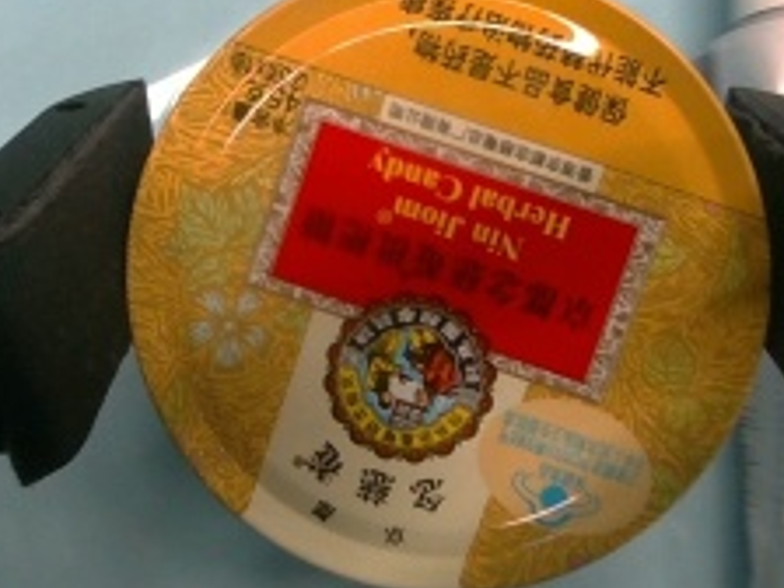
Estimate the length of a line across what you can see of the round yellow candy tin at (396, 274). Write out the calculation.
Real size ~ 6.3 cm
Edge pixels: (131, 274), (768, 274)
Size in pixels = 768 - 131 = 637 px
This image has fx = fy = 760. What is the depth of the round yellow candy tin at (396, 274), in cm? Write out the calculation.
Distance = focal length * real size / size in pixels = 760 * 6.3 / 637 = 7.5 cm
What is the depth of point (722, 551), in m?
0.124
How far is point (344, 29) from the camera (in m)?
0.074
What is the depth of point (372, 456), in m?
0.075
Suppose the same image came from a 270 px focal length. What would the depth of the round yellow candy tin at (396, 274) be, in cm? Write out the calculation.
Distance = focal length * real size / size in pixels = 270 * 6.3 / 637 = 2.7 cm
